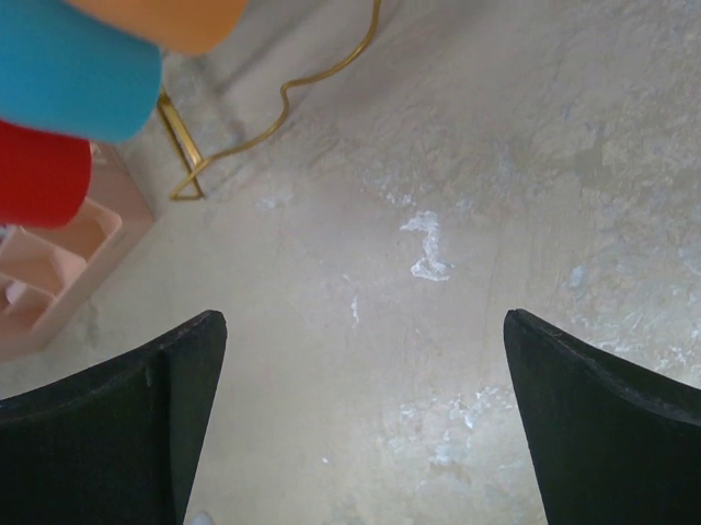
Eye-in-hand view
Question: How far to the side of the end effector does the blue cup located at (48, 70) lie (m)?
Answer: 0.153m to the left.

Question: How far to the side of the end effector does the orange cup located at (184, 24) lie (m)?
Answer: 0.089m to the left.

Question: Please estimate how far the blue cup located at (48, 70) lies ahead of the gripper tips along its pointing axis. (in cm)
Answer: Roughly 13.6cm.

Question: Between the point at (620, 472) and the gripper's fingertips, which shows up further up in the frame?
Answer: The gripper's fingertips.

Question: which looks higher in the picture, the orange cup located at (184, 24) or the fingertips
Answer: The orange cup located at (184, 24).

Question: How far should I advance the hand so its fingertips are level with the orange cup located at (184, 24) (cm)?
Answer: Roughly 15.8cm.

